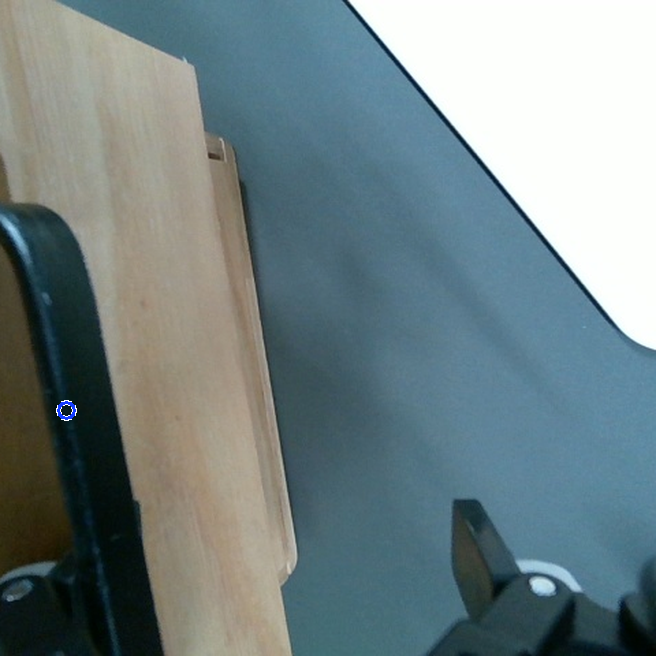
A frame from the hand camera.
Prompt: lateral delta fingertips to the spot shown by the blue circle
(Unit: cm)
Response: The side-to-side move that centers the gripper on the spot shown by the blue circle is 3.9 centimeters left.

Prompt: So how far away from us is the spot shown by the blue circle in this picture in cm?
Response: Looking through the camera, the spot shown by the blue circle is about 9.9 centimeters away.

